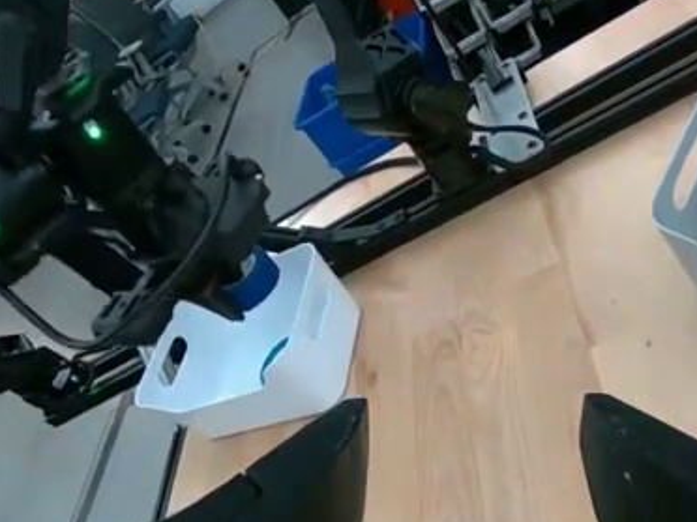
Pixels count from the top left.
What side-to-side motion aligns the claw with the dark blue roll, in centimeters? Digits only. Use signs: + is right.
-13.3
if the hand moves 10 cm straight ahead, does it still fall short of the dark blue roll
yep
